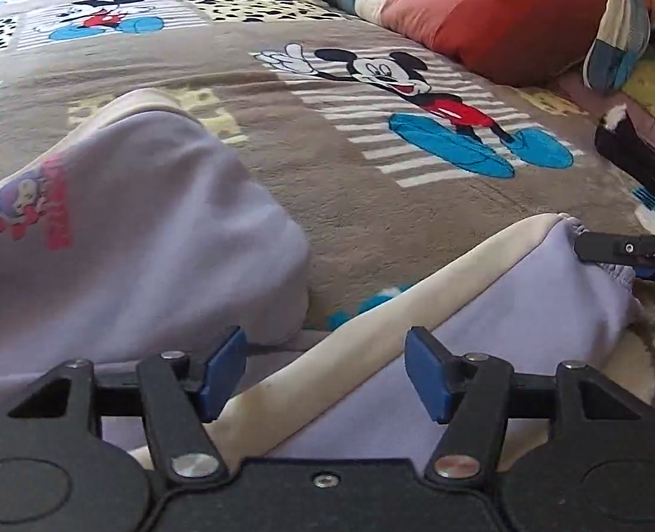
### Looking at this photo, what's the depth of the trousers at (135, 231), in centimeters?
18.7 cm

### Looking at this photo, what's the depth of the spot at pixel (32, 209), in centimeters?
16.3 cm

### Looking at this photo, what's the depth of the blanket at (383, 207), in centimeters?
29.8 cm

